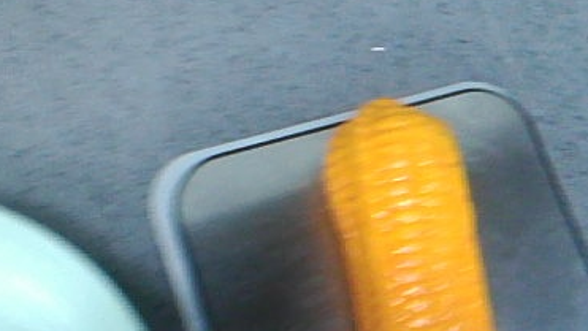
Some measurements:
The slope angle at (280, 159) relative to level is 7 degrees.
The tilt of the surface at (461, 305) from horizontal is 4 degrees.
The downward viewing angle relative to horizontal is 70 degrees.
